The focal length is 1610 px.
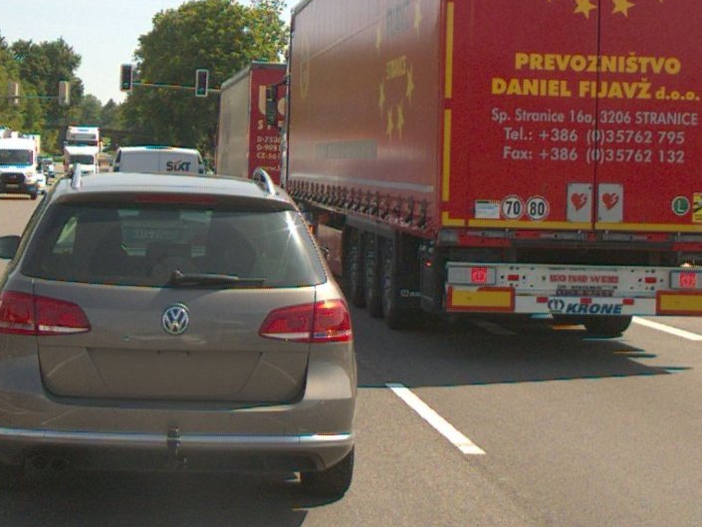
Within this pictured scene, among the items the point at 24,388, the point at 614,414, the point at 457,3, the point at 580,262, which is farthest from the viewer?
the point at 580,262

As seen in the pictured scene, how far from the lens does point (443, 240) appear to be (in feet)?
43.3

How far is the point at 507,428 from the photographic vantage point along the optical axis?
9923 mm

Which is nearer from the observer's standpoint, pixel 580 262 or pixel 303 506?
pixel 303 506

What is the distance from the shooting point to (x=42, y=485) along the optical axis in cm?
748

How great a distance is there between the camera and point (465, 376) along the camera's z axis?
12.8 meters

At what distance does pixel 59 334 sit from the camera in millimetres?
6589

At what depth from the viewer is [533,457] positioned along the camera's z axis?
29.4 ft

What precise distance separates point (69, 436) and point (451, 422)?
4020 mm

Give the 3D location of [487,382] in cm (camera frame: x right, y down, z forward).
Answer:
(101, 84, 1229)

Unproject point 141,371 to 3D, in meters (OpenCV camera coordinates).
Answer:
(-0.86, 0.42, 6.58)

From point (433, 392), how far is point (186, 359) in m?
5.02

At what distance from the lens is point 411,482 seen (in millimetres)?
8068

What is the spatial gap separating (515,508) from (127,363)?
6.69ft

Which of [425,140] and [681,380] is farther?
[425,140]

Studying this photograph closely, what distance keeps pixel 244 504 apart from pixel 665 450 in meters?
3.25

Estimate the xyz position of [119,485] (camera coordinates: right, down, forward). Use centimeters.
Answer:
(-103, 94, 716)

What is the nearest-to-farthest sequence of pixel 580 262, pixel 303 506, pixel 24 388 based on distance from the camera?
pixel 24 388, pixel 303 506, pixel 580 262

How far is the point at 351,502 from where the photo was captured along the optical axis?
7270mm

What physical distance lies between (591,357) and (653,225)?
1363 millimetres

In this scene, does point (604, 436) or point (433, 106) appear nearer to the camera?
point (604, 436)

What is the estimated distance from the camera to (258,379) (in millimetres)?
6680

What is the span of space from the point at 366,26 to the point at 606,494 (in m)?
10.7
